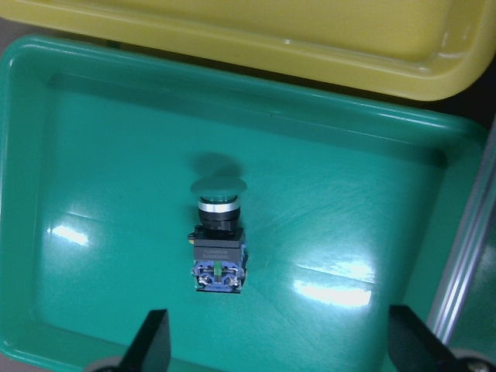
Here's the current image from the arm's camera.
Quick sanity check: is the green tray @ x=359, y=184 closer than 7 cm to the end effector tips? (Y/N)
N

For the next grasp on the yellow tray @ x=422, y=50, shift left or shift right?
right

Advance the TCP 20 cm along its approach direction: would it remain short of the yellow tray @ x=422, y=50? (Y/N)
N

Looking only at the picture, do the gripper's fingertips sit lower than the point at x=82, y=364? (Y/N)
N

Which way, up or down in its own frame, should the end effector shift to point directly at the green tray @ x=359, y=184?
up

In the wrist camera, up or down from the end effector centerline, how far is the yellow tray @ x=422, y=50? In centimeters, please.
13.7 cm up

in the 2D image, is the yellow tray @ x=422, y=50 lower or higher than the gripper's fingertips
higher

